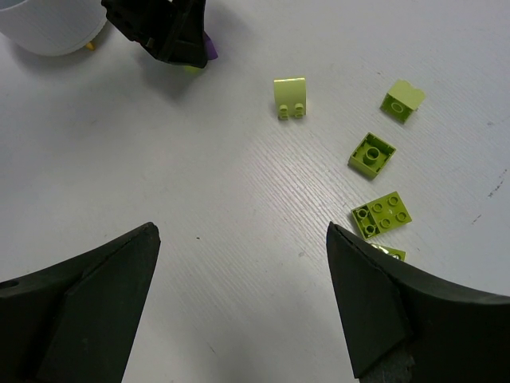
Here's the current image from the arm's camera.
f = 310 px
> Which direction, right or left, is a sideways-moving arm going if it passes over the round socket before the sloped brick at (288, 97)?
left
> Which way, right or left in the image, would the sloped brick at (288, 97) be shoved if the round socket were pushed straight into it?
left
